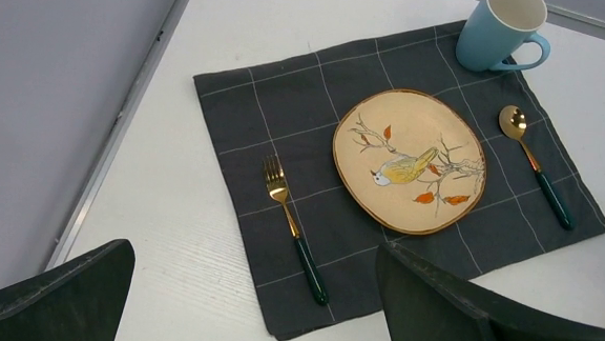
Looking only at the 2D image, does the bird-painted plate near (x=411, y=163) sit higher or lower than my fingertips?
Higher
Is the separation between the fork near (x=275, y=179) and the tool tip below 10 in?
No
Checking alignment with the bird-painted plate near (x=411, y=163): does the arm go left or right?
Right
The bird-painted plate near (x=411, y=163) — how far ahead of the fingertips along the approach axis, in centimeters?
29.9 cm
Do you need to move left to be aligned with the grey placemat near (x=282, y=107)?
No
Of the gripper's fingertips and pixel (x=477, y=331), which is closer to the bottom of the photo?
Pixel (x=477, y=331)
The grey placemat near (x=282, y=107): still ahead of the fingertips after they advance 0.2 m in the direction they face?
Yes
